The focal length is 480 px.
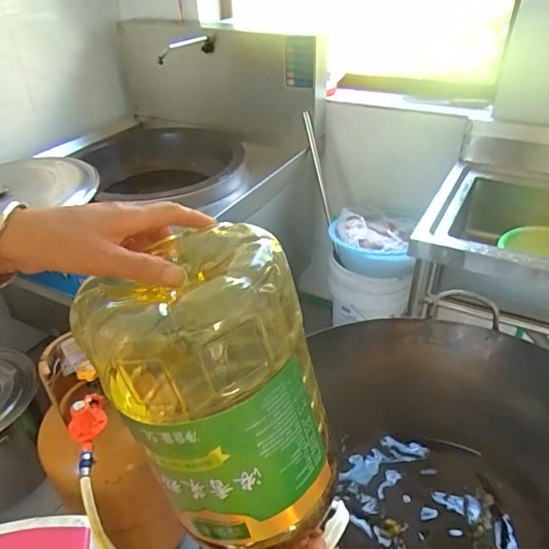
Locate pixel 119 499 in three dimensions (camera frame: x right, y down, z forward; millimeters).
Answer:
(-344, 502, 1037)

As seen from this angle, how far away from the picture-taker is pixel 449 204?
4.338 ft

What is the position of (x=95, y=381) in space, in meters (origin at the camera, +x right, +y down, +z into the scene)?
(-0.389, 0.233, 1.026)

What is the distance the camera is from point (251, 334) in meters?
0.295

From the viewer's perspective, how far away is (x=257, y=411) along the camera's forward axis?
31.7 centimetres

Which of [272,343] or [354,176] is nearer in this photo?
[272,343]

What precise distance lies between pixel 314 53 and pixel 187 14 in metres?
1.063

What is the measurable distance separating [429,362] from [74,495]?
0.811 metres

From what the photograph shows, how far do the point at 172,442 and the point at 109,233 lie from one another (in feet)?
0.496

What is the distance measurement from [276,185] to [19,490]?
1281 millimetres

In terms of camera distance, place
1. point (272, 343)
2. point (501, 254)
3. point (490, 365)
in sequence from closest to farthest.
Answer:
point (272, 343)
point (490, 365)
point (501, 254)

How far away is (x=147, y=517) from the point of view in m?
1.094

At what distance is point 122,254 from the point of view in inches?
12.91

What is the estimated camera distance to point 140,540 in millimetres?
1123

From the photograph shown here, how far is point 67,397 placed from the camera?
1.054 meters

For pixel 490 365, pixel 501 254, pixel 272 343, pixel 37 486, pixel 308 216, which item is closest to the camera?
pixel 272 343

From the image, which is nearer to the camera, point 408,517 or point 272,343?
point 272,343

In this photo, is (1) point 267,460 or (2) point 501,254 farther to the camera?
(2) point 501,254

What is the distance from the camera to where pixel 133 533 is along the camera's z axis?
110.0 centimetres

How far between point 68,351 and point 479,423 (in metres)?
0.860

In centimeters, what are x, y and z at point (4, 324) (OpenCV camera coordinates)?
(-101.0, 18.8, 177.7)

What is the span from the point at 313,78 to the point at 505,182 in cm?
77.3

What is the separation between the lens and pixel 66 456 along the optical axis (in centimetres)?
100.6
